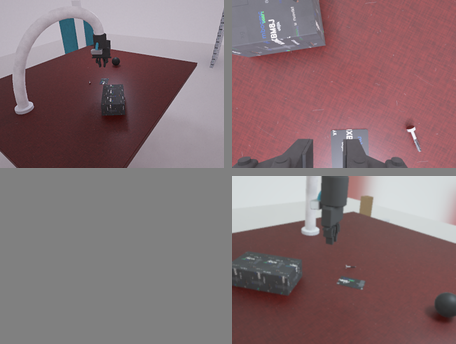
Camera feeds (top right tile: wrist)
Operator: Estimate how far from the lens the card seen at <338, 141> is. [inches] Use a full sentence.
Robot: From the lens, the card seen at <338, 141> is about 9.1 in away.
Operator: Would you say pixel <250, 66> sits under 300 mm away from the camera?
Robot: yes
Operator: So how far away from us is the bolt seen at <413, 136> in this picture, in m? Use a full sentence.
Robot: Along the camera's viewing axis, the bolt seen at <413, 136> is 0.221 m out.
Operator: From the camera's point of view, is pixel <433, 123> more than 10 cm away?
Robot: yes
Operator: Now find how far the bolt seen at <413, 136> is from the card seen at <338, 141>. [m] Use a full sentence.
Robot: The distance separating the card seen at <338, 141> and the bolt seen at <413, 136> is roughly 0.105 m.
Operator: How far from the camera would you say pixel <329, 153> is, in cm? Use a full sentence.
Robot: From the viewpoint of this photo, pixel <329, 153> is 23.3 cm away.
